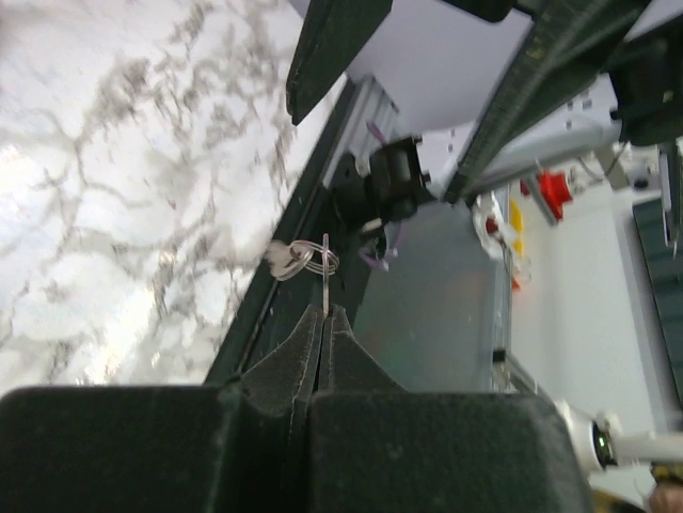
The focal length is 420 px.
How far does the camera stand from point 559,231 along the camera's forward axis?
8.746 feet

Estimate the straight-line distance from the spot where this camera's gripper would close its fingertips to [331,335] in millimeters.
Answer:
37

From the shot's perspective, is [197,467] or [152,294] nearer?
[197,467]

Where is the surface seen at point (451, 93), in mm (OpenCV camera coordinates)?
(188, -294, 729)

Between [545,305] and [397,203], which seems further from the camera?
[545,305]

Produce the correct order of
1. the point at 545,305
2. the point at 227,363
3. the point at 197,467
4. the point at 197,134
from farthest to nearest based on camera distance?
the point at 545,305, the point at 197,134, the point at 227,363, the point at 197,467

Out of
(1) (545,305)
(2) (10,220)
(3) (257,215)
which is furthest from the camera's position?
(1) (545,305)

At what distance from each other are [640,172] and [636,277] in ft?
5.774

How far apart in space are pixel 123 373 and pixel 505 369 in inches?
27.70

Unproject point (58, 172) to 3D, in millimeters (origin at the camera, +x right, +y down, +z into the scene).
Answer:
(-229, -71, 331)

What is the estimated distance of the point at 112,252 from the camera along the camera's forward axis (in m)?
0.348

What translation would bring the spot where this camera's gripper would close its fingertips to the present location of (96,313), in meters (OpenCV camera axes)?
(-0.189, 0.022, 0.177)

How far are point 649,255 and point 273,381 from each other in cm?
271.9

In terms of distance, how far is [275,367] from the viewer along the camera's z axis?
9.0cm

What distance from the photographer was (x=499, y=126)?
0.338 ft

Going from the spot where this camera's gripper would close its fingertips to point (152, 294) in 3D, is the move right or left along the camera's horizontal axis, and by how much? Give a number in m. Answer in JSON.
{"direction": "left", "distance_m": 0.162}

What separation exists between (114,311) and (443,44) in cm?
61.5

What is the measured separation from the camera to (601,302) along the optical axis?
7.352ft

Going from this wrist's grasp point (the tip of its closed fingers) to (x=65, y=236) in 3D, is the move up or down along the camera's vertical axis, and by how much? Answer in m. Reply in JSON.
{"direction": "up", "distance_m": 0.038}

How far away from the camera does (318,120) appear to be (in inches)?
23.96

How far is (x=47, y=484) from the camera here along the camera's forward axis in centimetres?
2.9

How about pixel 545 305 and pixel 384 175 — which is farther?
pixel 545 305

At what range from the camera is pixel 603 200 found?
262.7cm

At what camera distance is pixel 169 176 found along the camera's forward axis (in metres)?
0.405

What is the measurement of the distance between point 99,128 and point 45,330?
0.180 m

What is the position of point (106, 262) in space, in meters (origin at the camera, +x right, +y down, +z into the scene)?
(-0.196, 0.001, 0.341)

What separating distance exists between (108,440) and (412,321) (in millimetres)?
638
